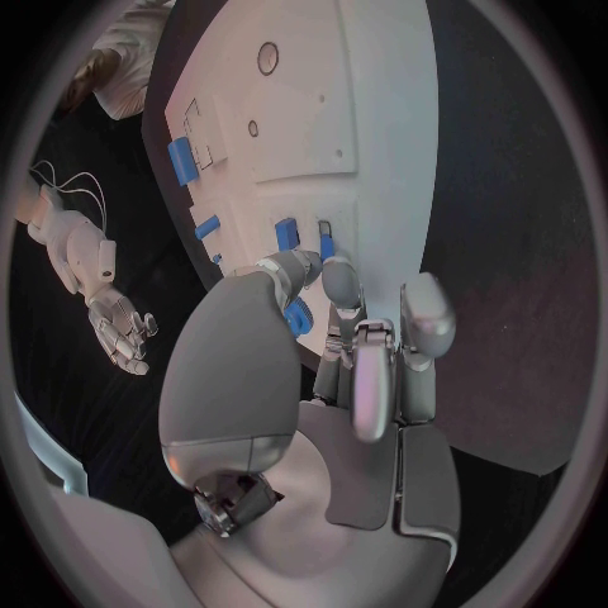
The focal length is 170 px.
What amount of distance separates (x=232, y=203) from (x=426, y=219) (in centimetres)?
21.9

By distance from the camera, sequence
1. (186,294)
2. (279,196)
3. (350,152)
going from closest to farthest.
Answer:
(350,152) < (279,196) < (186,294)

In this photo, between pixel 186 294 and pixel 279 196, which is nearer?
pixel 279 196

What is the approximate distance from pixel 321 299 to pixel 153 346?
1.275m

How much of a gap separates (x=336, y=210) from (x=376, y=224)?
31 millimetres

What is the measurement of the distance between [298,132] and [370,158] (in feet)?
0.174

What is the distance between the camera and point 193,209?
271 mm

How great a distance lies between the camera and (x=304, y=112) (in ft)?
0.287

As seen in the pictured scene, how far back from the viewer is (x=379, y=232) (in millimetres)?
114

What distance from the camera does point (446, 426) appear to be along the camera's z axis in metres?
0.187

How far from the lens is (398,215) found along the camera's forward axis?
0.326 feet

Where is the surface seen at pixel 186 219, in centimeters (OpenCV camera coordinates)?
(-32.2, -18.2, 37.5)

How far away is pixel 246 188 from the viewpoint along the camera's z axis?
0.565 feet

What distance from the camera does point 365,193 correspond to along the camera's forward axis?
105 millimetres

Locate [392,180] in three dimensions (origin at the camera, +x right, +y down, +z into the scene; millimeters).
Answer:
(54, -62, 89)

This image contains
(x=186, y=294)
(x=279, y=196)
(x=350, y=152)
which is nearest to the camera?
(x=350, y=152)

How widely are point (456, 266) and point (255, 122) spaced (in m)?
0.183

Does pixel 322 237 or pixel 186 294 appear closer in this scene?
pixel 322 237

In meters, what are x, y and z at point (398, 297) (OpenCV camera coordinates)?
(0.078, -0.005, 0.134)

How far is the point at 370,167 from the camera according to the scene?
9.3cm

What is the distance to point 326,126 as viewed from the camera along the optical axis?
0.087m

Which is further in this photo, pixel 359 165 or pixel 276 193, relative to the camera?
pixel 276 193

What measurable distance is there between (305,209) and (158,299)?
1.229m
